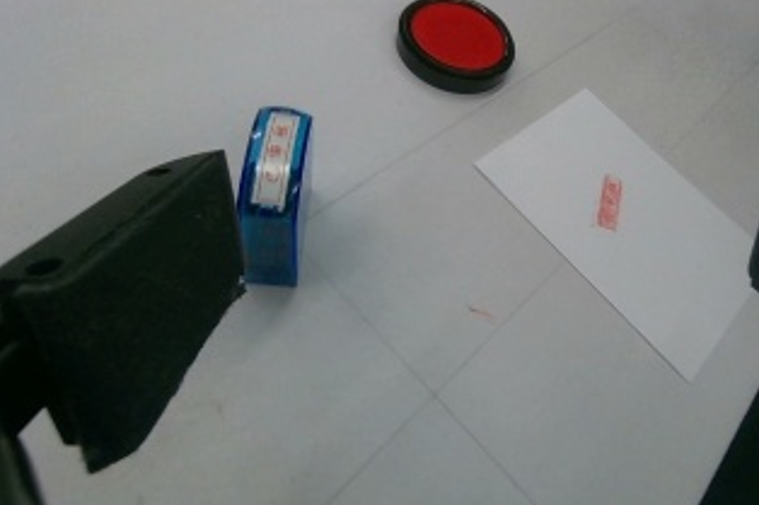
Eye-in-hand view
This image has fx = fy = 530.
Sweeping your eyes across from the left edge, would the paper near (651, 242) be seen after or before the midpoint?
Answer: After
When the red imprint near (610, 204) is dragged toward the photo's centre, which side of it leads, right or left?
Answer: Left
